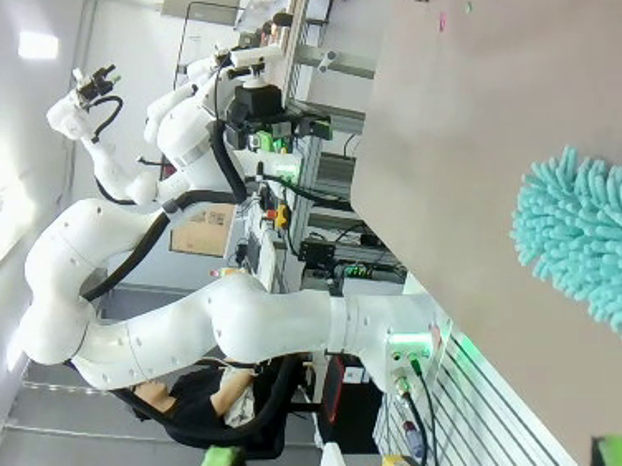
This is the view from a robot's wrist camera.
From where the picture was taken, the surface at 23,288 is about 16.6 feet away.
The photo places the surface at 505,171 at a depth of 2.0 feet.
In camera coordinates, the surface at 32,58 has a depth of 14.3 feet.
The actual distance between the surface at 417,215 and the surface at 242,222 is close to 9.4 feet.
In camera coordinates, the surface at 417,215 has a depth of 2.7 feet.
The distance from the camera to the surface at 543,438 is 2.3 feet.
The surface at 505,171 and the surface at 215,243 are 10.5 feet apart.
